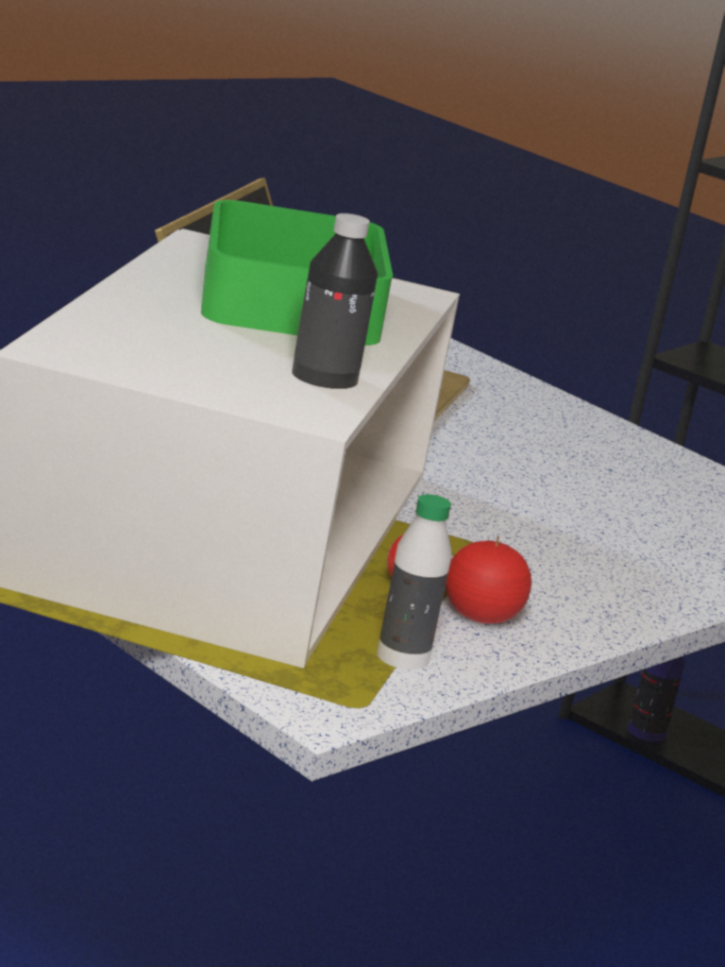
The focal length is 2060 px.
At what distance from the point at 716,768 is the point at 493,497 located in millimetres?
1184

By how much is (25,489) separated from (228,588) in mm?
201

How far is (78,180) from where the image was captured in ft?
19.792

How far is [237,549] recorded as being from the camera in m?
1.794

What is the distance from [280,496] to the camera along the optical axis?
1768 millimetres

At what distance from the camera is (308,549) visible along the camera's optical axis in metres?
1.778

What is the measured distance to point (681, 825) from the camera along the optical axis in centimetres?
313.7

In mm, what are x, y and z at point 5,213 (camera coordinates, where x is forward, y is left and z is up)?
(5579, 966, 729)

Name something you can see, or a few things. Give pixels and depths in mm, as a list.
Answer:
- bottle (417, 586): 1820 mm

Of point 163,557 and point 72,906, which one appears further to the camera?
point 72,906

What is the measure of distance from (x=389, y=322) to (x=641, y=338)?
3.536 meters

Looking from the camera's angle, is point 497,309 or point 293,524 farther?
point 497,309

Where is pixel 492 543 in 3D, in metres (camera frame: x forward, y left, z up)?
(1.958, -0.123, -0.057)

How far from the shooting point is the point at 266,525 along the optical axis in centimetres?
178.0

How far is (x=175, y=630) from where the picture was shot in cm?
183.4

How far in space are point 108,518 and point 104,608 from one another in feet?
0.284

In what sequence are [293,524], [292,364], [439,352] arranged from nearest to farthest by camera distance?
[293,524]
[292,364]
[439,352]

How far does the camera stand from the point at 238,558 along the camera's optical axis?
179.7 cm
